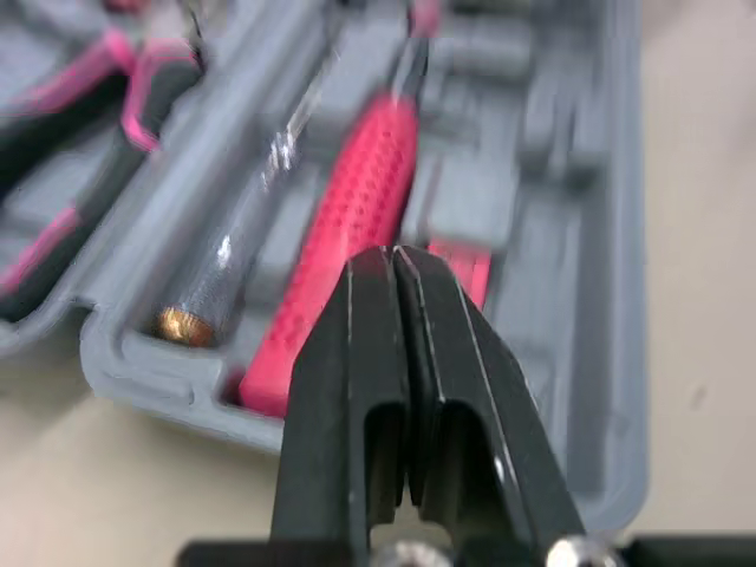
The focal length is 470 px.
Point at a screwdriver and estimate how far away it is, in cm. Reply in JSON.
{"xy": [358, 215], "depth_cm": 11.5}
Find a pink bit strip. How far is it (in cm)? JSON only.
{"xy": [66, 221], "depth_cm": 12.1}
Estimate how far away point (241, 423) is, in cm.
8.7
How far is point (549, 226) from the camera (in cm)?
12.6
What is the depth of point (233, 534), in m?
0.094
